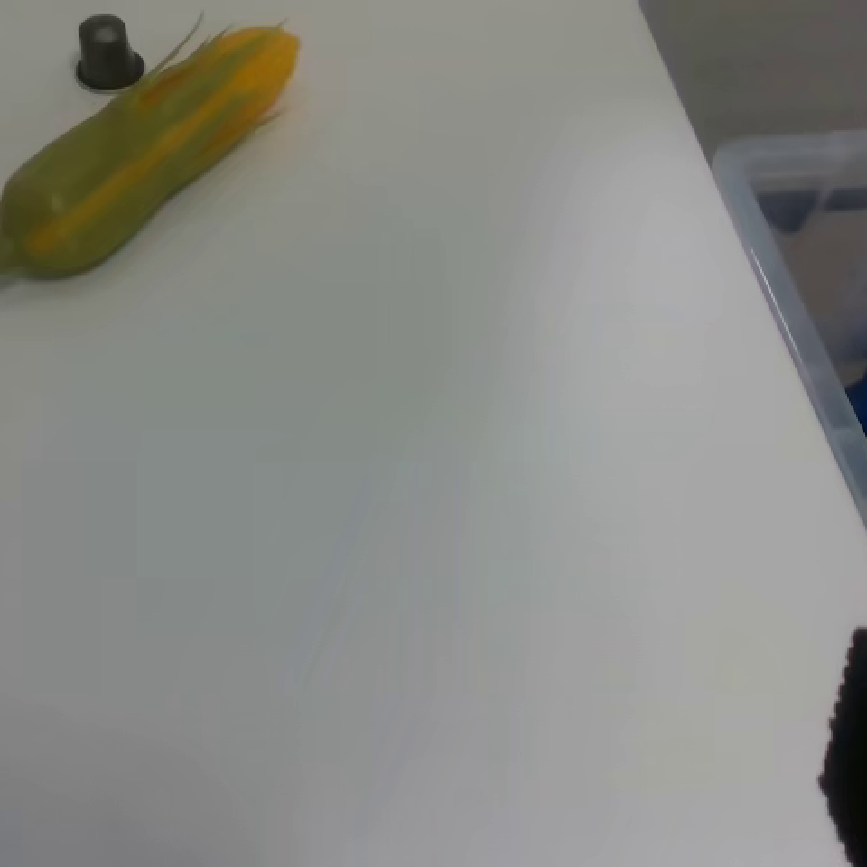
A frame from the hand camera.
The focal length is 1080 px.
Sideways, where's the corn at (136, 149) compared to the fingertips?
11 cm left.
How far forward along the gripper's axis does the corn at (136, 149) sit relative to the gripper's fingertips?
41 cm.
